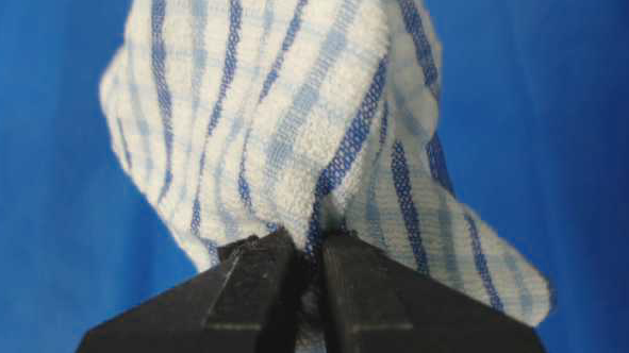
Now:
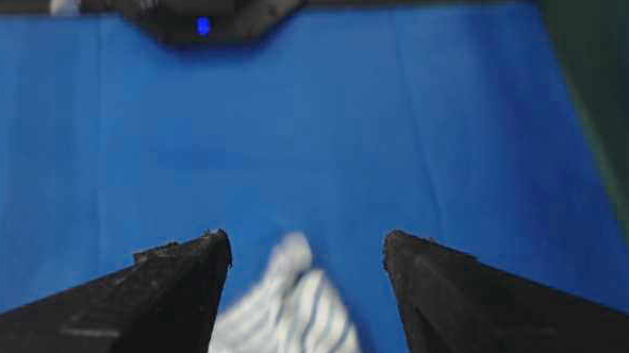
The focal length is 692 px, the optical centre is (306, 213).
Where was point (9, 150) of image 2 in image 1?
[69, 53]
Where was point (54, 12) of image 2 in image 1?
out of view
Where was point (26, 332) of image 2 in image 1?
on the gripper
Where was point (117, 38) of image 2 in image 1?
out of view
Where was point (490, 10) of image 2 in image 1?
out of view
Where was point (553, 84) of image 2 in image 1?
out of view
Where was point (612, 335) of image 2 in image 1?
on the gripper
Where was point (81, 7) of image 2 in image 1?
out of view
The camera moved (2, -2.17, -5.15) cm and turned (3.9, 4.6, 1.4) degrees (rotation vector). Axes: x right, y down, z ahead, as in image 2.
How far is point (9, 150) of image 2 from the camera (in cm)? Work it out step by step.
In image 1: (69, 53)
Lens distortion: small
With the camera's turn undone = (69, 53) rotated by (-3.9, -4.6, -1.4) degrees = (5, 104)
Shift in y = 104 - 150 = -46 px
Pixels from centre = 104 - 213 = -109 px
Depth = (focal length · move down - pixels from centre · move ahead) / shift = (692 · (-2.17) - (-109) · (-5.15)) / (-46) = (-1501.64 - 561.35) / (-46) = -2062.99 / (-46) = 44.8 cm
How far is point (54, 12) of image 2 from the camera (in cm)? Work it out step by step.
In image 1: out of view, so can't triangulate
Depth by eye ≈ 48.9 cm
